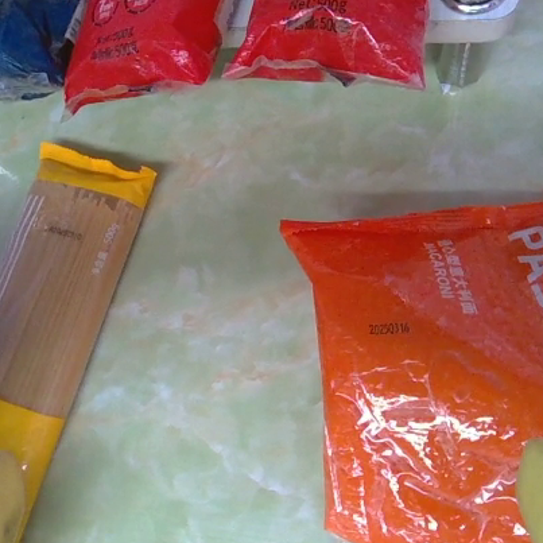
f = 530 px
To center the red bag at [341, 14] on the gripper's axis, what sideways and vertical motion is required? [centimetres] right by 3 cm, up by 8 cm
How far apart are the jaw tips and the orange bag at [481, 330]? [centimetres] 14 cm
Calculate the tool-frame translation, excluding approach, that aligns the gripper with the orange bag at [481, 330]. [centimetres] right by 9 cm, down by 4 cm
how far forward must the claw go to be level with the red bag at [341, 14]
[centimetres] 17 cm
